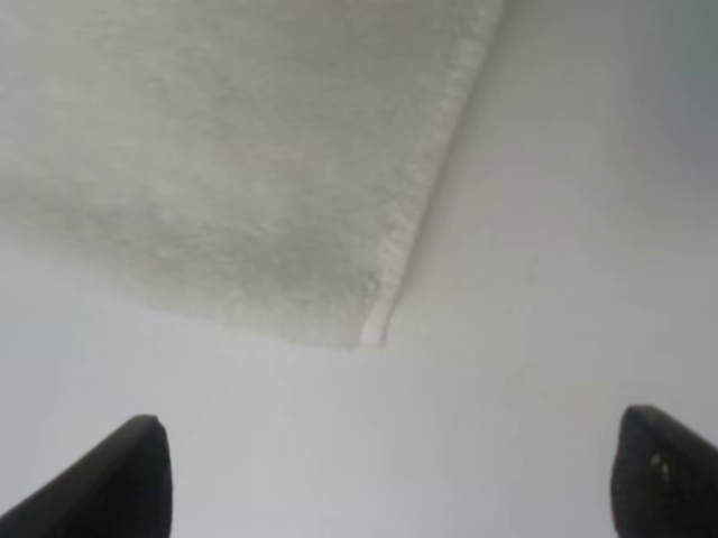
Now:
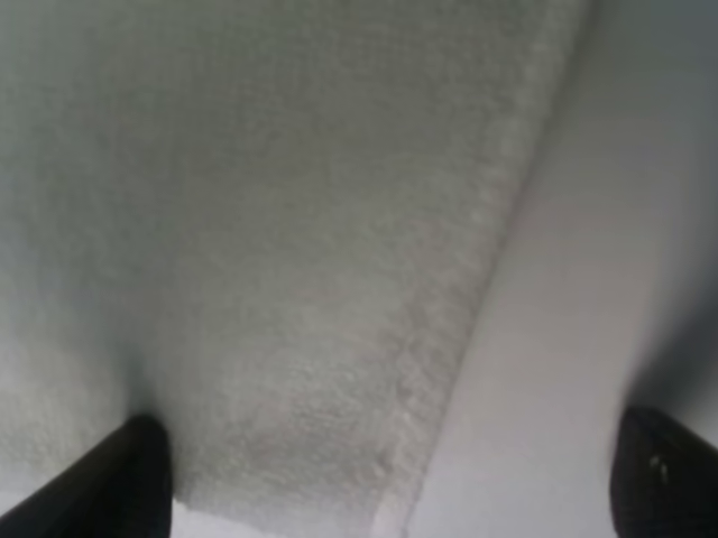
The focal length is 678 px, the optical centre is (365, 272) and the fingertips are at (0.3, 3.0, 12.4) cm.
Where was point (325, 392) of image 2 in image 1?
[330, 221]
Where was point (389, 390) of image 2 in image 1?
[379, 226]
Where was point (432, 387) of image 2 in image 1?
[409, 220]
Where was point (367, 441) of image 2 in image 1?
[362, 263]
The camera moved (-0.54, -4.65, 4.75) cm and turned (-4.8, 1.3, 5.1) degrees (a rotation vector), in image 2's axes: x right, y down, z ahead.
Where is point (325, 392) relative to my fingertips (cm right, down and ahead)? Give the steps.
Same point in image 1: (330, 221)
Lens distortion: small
With the camera's turn undone = (330, 221) rotated by (4.8, -1.3, -5.1) degrees = (307, 167)
Shift in y = 167 − 392 = -225 px
Pixels from centre = 167 − 272 = -105 px
Depth = (focal length × move down − pixels from centre × move ahead) / shift = (678 × (-4.65) − (-105) × 4.75) / (-225) = (-3152.7 − (-498.75)) / (-225) = -2653.95 / (-225) = 11.8 cm
Right of the camera = (x − centre x) × depth / focal length = (325 − 365) × 11.8 / 678 = -0.7 cm
Down from the camera = (y − centre y) × depth / focal length = (392 − 272) × 11.8 / 678 = 2.1 cm
Offset = (right, down, depth) − fingertips = (-0.7, 2.1, 11.8) − (0.3, 3.0, 12.4) = (-1.0, -0.9, -0.6) cm
Would the fingertips close on that exact spot? maybe
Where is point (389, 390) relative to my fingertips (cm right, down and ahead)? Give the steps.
Same point in image 1: (379, 226)
Lens distortion: small
With the camera's turn undone = (379, 226) rotated by (4.8, -1.3, -5.1) degrees = (357, 168)
Shift in y = 168 − 390 = -222 px
Pixels from centre = 168 − 272 = -104 px
Depth = (focal length × move down − pixels from centre × move ahead) / shift = (678 × (-4.65) − (-104) × 4.75) / (-222) = (-3152.7 − (-494)) / (-222) = -2658.7 / (-222) = 12.0 cm
Right of the camera = (x − centre x) × depth / focal length = (389 − 365) × 12.0 / 678 = 0.4 cm
Down from the camera = (y − centre y) × depth / focal length = (390 − 272) × 12.0 / 678 = 2.1 cm
Offset = (right, down, depth) − fingertips = (0.4, 2.1, 12.0) − (0.3, 3.0, 12.4) = (0.1, -0.9, -0.4) cm
Would the fingertips close on that exact spot? maybe
